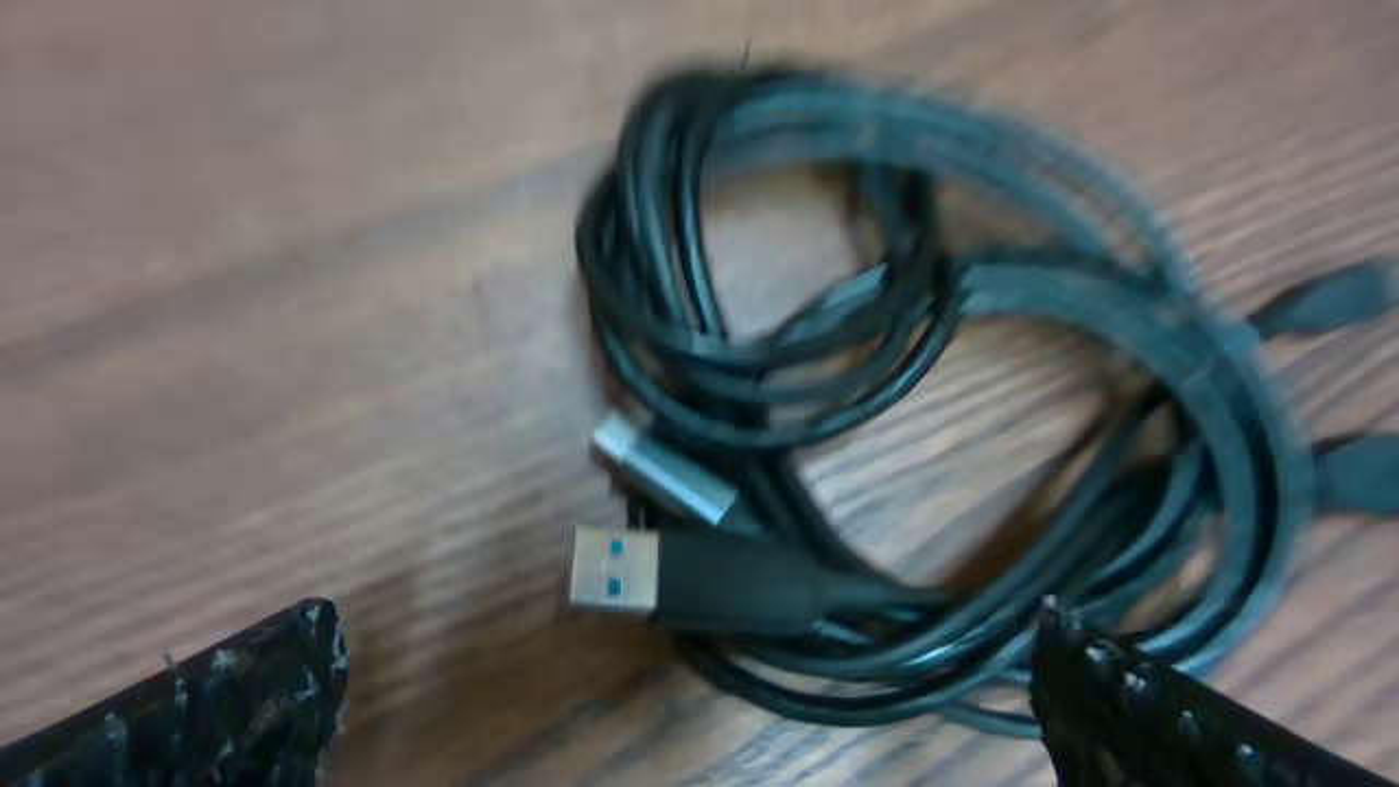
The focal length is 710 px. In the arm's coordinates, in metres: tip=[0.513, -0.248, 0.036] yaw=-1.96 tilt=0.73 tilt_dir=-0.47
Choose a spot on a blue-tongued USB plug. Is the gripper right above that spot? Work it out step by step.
Blue-tongued USB plug: pixel (617, 571)
Where the gripper would land: (686, 637)
Error right in the picture: about -0.011 m
Error up in the picture: about 0.009 m
Picture right, in the arm's axes = (cos(yaw), sin(yaw)) = (cos(-1.96), sin(-1.96)) = (-0.379, -0.925)
Picture up, in the arm's axes = (-sin(yaw), cos(yaw)) = (0.925, -0.379)
Move = error right * picture right + error up * picture up = -0.011 * (-0.379, -0.925) + 0.009 * (0.925, -0.379) = (0.012, 0.007) m
New position = tip + move = (0.513, -0.248) + (0.012, 0.007) = (0.525, -0.241) m
Distance to move = sqrt(0.012^2 + 0.007^2) = 0.014 m
Lined up (within 0.02 m)? 0.014 < 0.02, so yes
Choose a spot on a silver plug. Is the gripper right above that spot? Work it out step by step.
Silver plug: pixel (665, 473)
Where the gripper would land: (686, 637)
Error right in the picture: about -0.003 m
Error up in the picture: about 0.027 m
Picture right, in the arm's axes = (cos(yaw), sin(yaw)) = (cos(-1.96), sin(-1.96)) = (-0.379, -0.925)
Picture up, in the arm's axes = (-sin(yaw), cos(yaw)) = (0.925, -0.379)
Move = error right * picture right + error up * picture up = -0.003 * (-0.379, -0.925) + 0.027 * (0.925, -0.379) = (0.026, -0.007) m
New position = tip + move = (0.513, -0.248) + (0.026, -0.007) = (0.539, -0.255) m
Distance to move = sqrt(0.026^2 + (-0.007)^2) = 0.027 m
Lined up (within 0.02 m)? 0.027 >= 0.02, so no
